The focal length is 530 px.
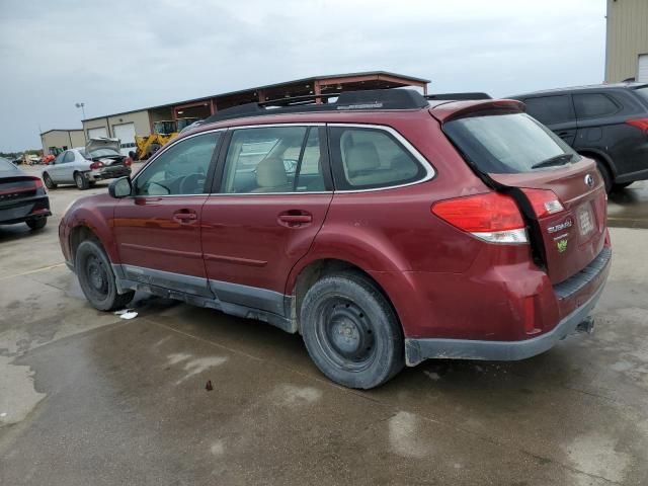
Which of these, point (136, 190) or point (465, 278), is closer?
point (465, 278)

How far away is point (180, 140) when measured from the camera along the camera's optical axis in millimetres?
4227

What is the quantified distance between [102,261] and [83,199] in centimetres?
67

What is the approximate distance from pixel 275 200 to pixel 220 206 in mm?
527

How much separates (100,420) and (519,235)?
260 cm

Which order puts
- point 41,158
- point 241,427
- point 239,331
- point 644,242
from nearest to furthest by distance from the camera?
1. point 241,427
2. point 239,331
3. point 644,242
4. point 41,158

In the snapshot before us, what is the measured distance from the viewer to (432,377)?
3.42 m

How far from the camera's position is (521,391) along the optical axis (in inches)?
125

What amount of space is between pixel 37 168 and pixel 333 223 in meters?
55.3

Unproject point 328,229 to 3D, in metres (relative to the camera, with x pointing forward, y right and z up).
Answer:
(3.10, 0.03, 0.08)

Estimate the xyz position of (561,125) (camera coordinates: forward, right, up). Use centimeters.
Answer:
(798, 356, 177)

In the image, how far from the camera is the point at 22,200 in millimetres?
9492

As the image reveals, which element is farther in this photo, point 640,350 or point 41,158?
point 41,158

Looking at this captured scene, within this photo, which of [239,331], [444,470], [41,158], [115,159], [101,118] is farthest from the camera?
[41,158]

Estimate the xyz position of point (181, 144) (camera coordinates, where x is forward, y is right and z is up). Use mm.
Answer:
(4246, -1134, 787)

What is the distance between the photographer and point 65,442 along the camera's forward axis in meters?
2.97

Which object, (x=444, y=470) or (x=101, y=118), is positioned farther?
(x=101, y=118)

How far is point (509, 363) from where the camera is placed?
11.5 feet

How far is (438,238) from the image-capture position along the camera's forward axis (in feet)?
8.87

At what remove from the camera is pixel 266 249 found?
3.46m

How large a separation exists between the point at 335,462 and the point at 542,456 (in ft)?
3.27

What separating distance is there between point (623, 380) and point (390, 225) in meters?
1.74

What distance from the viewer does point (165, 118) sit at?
52.2m
